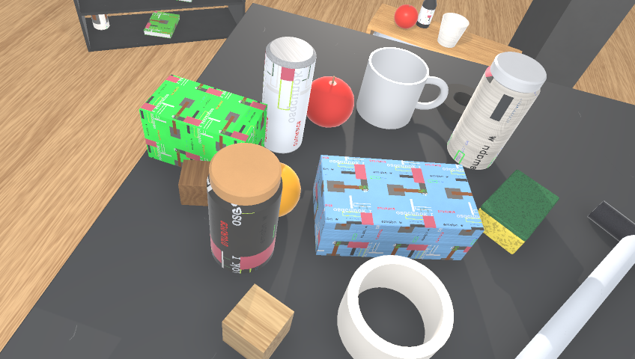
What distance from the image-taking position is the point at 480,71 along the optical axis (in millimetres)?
724

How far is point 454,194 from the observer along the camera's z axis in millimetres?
454

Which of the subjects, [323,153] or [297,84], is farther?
[323,153]

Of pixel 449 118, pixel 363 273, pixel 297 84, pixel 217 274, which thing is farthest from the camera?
pixel 449 118

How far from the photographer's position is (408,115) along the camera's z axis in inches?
23.29

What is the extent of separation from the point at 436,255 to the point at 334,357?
0.508 feet

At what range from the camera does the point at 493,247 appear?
1.624 ft

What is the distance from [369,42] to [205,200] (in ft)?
1.379

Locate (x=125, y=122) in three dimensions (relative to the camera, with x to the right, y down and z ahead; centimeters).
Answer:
(-79.5, -23.7, 181.2)

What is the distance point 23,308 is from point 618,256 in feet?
4.806

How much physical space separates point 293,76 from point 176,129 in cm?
13.3

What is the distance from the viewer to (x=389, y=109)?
57.1 cm

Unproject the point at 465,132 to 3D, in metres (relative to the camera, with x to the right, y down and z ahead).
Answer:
(0.182, -0.058, 0.538)

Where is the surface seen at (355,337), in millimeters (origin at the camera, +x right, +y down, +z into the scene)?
(32, 134, 370)

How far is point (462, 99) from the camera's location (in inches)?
25.80

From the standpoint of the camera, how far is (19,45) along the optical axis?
6.635ft

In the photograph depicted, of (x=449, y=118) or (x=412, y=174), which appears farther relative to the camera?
(x=449, y=118)

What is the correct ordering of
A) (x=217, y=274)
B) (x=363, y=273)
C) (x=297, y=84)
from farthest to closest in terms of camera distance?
(x=297, y=84) > (x=217, y=274) > (x=363, y=273)

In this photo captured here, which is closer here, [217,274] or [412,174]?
[217,274]

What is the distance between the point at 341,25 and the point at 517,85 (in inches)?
88.17

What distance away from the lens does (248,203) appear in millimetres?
341

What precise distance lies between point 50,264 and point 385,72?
1.277 meters

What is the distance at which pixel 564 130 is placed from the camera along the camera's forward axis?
0.655m
